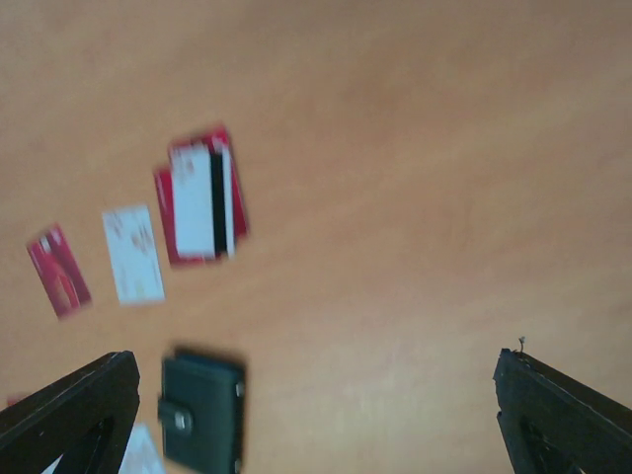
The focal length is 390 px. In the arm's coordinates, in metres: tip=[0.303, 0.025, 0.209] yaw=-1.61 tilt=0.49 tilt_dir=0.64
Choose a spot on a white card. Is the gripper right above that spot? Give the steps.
White card: at (128, 224)
Spot straight below the gripper: (403, 262)
Error right in the image ≈ -0.246 m
Error up in the image ≈ 0.023 m
Image right, in the arm's axes = (cos(yaw), sin(yaw)) = (cos(-1.61), sin(-1.61)) = (-0.039, -0.999)
Image up, in the arm's axes = (-sin(yaw), cos(yaw)) = (0.999, -0.039)
Move = error right × image right + error up × image up = -0.246 × (-0.039, -0.999) + 0.023 × (0.999, -0.039) = (0.033, 0.245) m
Target = tip + move = (0.303, 0.025) + (0.033, 0.245) = (0.336, 0.270) m
Distance to move = √(0.033² + 0.245²) = 0.247 m
Lined up (within 0.02 m)? 0.247 ≥ 0.02, so no
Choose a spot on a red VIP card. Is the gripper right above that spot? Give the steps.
Red VIP card: at (51, 256)
Spot straight below the gripper: (403, 262)
Error right in the image ≈ -0.348 m
Error up in the image ≈ -0.011 m
Image right, in the arm's axes = (cos(yaw), sin(yaw)) = (cos(-1.61), sin(-1.61)) = (-0.039, -0.999)
Image up, in the arm's axes = (-sin(yaw), cos(yaw)) = (0.999, -0.039)
Move = error right × image right + error up × image up = -0.348 × (-0.039, -0.999) + (-0.011) × (0.999, -0.039) = (0.003, 0.348) m
Target = tip + move = (0.303, 0.025) + (0.003, 0.348) = (0.306, 0.373) m
Distance to move = √(0.003² + 0.348²) = 0.348 m
Lined up (within 0.02 m)? 0.348 ≥ 0.02, so no
